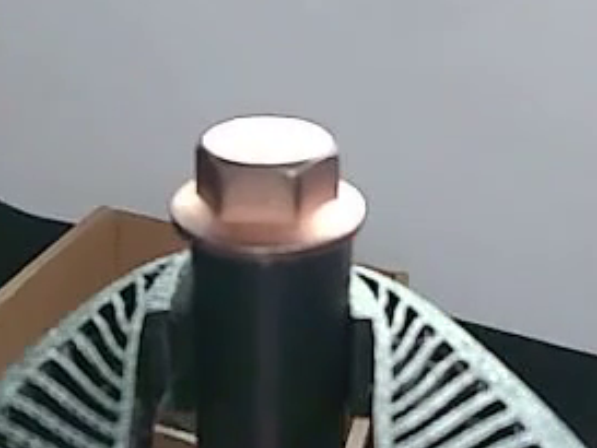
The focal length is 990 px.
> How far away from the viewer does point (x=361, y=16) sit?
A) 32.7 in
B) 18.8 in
B)
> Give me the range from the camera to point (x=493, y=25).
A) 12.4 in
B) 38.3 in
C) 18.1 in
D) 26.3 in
C)
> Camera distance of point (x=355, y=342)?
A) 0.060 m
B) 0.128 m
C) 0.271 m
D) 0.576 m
B)
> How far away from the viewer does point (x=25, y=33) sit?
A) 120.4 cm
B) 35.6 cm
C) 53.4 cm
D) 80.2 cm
C)
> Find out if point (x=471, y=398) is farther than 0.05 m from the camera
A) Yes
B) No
A)
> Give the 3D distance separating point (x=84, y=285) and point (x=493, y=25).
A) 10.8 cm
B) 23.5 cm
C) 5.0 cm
B)
